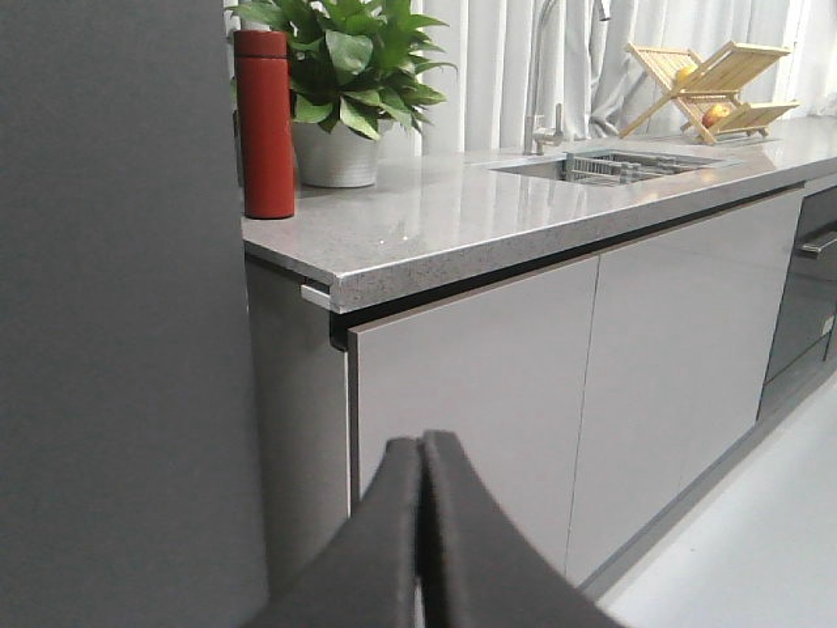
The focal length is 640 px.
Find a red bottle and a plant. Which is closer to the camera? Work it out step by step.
Red bottle: at (266, 124), depth ≈ 85.8 cm
Plant: at (347, 67), depth ≈ 100.7 cm
Compare the depths: 85.8 < 100.7
Closer to the camera: red bottle
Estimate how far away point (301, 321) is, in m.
0.778
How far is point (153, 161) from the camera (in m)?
0.560
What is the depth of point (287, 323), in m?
0.804
